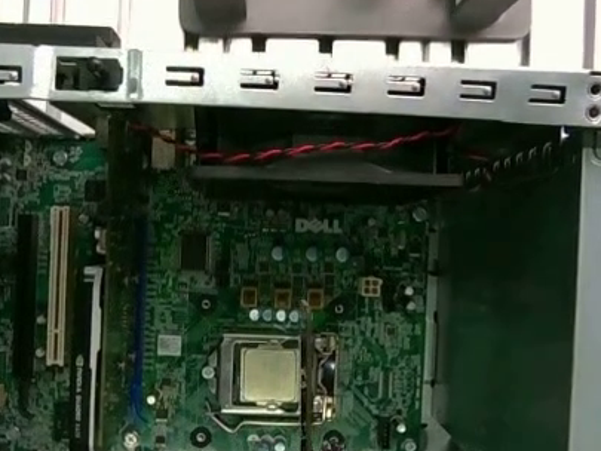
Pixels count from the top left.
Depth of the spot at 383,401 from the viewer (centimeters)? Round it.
Its depth is about 33 cm.

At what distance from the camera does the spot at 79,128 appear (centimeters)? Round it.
The depth is 29 cm.

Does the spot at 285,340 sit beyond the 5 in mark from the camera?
yes

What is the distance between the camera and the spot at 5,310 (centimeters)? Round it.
Looks like 32 cm.

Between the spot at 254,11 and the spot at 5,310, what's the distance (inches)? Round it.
That's roughly 9 in.

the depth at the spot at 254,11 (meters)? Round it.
Looks like 0.34 m.

